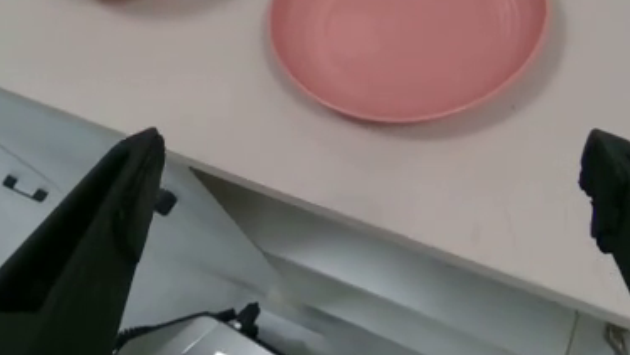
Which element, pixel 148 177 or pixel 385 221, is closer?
pixel 148 177

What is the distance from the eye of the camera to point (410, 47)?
0.337 metres

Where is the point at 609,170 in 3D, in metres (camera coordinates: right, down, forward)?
(0.059, -0.001, 0.108)

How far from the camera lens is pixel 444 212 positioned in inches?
11.12

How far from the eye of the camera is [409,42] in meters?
0.339

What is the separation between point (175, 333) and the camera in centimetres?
87.6

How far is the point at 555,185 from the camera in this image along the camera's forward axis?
10.89 inches

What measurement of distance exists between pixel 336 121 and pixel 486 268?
0.381ft

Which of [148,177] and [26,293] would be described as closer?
[26,293]

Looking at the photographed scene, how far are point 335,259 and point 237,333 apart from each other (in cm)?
27.5

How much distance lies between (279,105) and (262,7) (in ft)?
0.268

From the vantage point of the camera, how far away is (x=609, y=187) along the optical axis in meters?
0.108

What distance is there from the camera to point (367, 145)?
30.8 cm

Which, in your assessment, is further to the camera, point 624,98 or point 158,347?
point 158,347

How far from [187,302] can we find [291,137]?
2.834ft

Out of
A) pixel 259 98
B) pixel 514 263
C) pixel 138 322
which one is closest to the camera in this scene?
pixel 514 263

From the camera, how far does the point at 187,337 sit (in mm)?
868

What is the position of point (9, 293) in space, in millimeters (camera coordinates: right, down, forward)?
(-46, 17, 85)

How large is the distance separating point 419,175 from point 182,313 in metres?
0.910

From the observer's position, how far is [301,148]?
1.037 ft

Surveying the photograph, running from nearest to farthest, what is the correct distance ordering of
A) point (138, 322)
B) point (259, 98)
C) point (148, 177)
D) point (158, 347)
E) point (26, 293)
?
point (26, 293) → point (148, 177) → point (259, 98) → point (158, 347) → point (138, 322)

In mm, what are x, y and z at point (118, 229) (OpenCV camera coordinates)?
(-35, 9, 100)

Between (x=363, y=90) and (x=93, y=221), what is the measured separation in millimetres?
249
